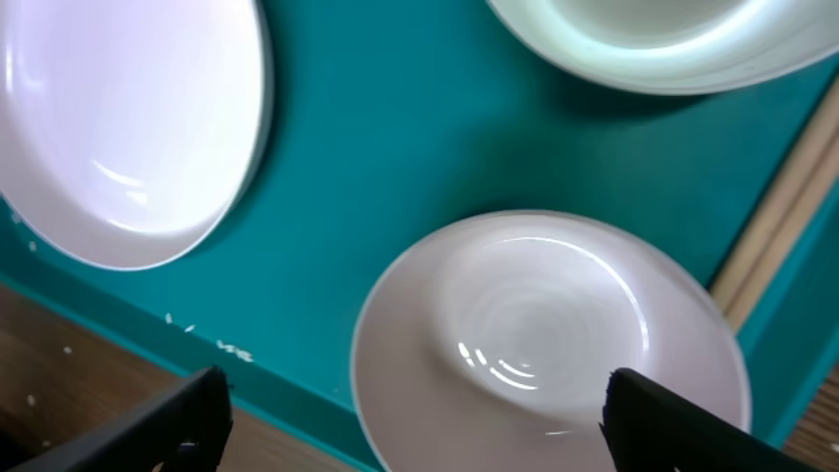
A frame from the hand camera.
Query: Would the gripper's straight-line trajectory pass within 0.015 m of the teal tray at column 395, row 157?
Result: No.
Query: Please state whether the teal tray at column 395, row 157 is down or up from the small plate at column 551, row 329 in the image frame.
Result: Up.
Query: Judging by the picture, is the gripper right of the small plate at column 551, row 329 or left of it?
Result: Left.
